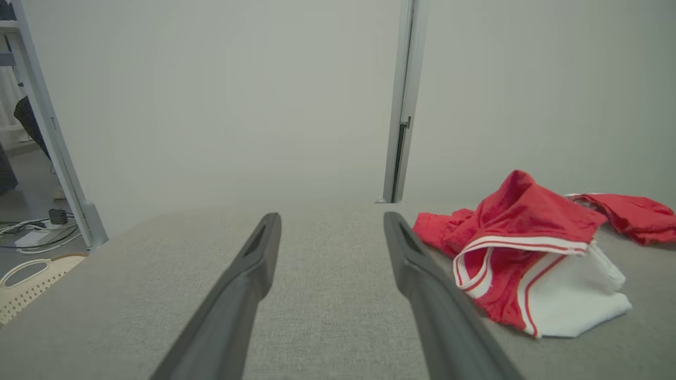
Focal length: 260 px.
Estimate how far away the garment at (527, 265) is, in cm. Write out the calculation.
Actual span ≈ 15.4 cm
Edge pixels: (494, 193), (560, 336)
Apparent span = √((560 − 494)² + (336 − 193)²) = 157 px
Distance = focal length × actual span ÷ apparent span = 260 × 15.4 ÷ 157 = 25.5 cm
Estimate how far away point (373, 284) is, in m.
0.29
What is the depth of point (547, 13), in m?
0.62
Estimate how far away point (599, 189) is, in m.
0.82
